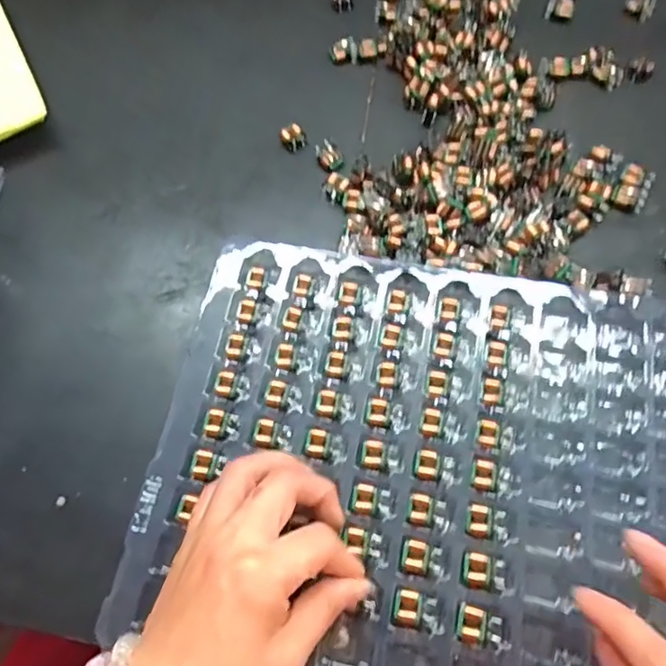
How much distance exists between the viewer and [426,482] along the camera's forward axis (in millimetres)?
298

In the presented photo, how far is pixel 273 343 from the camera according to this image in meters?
0.333

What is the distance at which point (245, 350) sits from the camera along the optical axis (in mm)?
333

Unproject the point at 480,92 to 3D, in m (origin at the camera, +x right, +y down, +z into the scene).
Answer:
(0.106, -0.173, 0.399)

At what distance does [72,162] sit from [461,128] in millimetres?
285

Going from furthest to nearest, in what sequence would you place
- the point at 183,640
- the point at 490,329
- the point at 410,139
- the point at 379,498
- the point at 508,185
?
the point at 410,139 → the point at 508,185 → the point at 490,329 → the point at 379,498 → the point at 183,640

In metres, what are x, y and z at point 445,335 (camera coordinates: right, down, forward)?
(0.068, 0.001, 0.333)

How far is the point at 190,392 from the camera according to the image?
12.73 inches

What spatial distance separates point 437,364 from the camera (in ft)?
1.075

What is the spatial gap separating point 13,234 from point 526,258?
0.358 m

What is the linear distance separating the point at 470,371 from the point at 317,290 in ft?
0.343

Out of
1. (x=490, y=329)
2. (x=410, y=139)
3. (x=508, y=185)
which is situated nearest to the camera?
(x=490, y=329)

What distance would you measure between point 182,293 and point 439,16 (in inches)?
11.76

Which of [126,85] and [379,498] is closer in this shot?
[379,498]

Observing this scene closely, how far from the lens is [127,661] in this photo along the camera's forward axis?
0.230 meters

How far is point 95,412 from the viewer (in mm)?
332

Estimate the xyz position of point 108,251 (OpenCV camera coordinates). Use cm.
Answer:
(-15.5, -5.6, 38.3)

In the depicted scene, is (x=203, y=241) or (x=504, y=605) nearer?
(x=504, y=605)

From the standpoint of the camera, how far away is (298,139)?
403mm

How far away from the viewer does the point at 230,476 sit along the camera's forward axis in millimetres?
267

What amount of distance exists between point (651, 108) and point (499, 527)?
1.057 feet

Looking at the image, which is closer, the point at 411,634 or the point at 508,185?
the point at 411,634

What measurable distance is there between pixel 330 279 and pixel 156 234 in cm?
13.0
